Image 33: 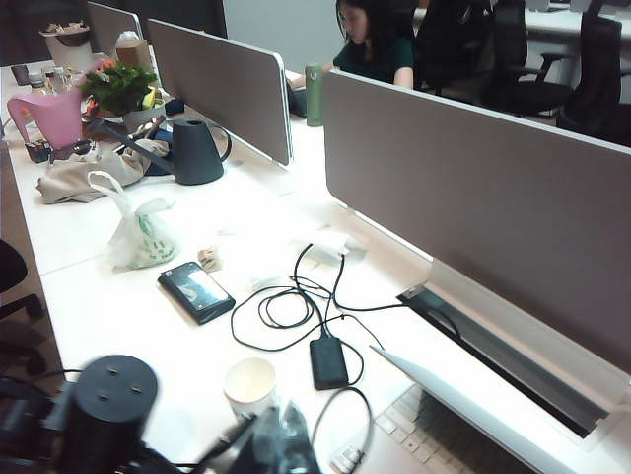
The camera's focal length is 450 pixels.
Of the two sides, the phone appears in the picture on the left.
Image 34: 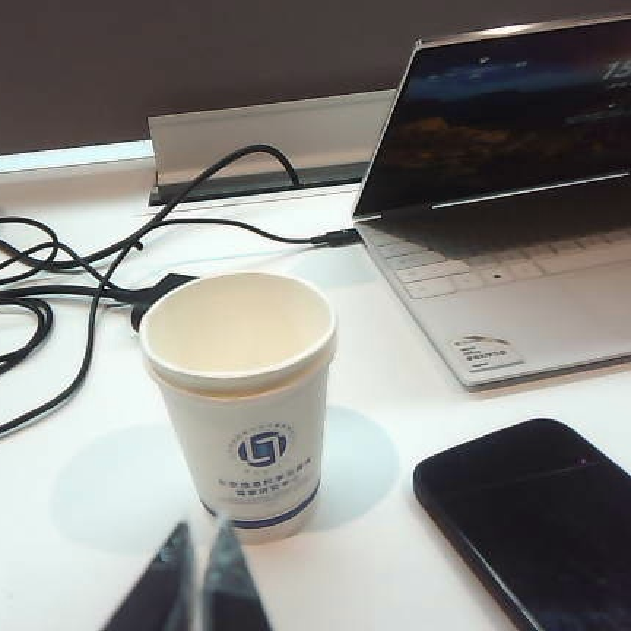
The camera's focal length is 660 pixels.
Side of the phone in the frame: right.
